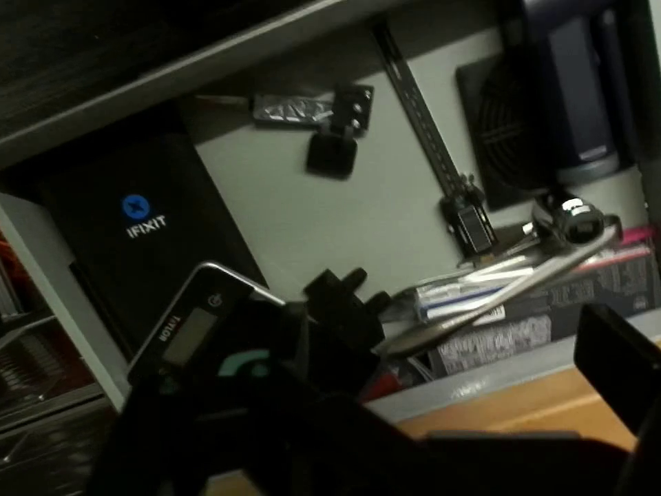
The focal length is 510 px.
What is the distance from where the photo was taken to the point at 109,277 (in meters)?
0.447

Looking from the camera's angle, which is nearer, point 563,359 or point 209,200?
point 563,359

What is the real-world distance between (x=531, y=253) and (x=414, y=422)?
17.4cm

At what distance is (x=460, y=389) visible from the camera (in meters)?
0.393

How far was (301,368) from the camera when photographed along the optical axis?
0.133 metres

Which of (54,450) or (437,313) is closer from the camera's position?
(437,313)

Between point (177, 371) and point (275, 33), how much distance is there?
30.2 centimetres

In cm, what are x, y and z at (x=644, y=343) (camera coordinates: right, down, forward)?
(8.1, 2.5, 12.7)

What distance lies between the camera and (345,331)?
1.480ft

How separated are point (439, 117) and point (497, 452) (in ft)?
1.188

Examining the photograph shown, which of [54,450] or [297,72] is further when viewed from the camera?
[54,450]

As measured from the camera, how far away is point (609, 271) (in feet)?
1.379

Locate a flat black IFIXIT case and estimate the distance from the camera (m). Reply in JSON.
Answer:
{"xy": [140, 197], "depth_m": 0.421}

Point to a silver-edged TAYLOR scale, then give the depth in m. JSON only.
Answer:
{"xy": [193, 334], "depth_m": 0.449}

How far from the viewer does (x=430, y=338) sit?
424 millimetres

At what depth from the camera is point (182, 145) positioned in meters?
0.415

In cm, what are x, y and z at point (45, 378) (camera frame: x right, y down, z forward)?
(-40.8, 18.7, 73.9)

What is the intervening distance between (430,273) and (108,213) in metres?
0.283

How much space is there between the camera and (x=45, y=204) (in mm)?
427
